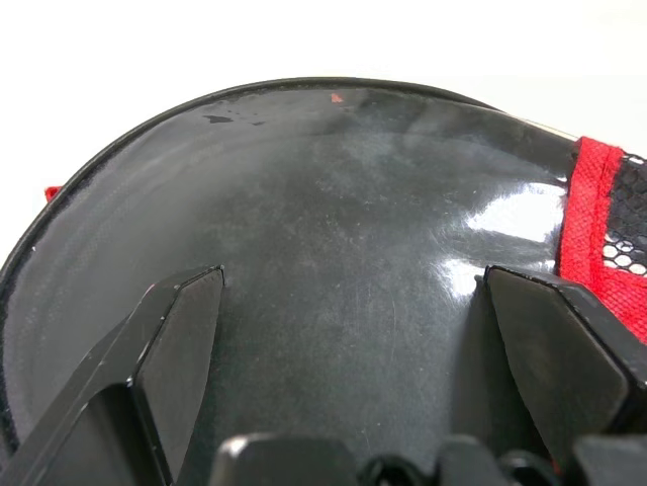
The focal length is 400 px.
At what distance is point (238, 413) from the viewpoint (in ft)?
0.30

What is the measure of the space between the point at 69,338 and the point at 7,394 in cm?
1.7

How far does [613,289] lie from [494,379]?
0.136ft

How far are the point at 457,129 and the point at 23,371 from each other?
0.481 feet

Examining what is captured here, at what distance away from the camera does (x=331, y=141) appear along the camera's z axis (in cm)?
14.0

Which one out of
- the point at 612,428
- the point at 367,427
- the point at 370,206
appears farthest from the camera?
the point at 370,206

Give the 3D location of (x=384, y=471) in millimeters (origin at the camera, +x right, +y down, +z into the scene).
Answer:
(9, 35, 61)

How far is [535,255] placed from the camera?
11.0 cm

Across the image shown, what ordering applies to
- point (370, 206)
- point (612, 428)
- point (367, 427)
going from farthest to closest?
1. point (370, 206)
2. point (367, 427)
3. point (612, 428)

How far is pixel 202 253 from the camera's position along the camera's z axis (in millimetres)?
117

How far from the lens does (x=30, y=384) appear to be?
0.10 m

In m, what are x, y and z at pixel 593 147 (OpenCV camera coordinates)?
(0.084, -0.031, 0.124)

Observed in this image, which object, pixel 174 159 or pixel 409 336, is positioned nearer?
pixel 409 336

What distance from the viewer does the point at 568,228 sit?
0.11 m

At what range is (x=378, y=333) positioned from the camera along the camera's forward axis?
10.1 centimetres

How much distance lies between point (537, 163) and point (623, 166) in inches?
0.93

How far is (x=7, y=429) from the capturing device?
0.09 meters

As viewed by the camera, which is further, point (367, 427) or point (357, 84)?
point (357, 84)

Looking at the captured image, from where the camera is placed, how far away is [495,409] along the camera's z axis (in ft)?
0.30

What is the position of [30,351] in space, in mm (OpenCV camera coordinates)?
(-76, 28, 101)

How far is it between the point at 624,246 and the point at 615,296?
1.6 centimetres

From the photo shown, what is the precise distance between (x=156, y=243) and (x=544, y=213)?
116 millimetres

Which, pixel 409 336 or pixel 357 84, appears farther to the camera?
pixel 357 84
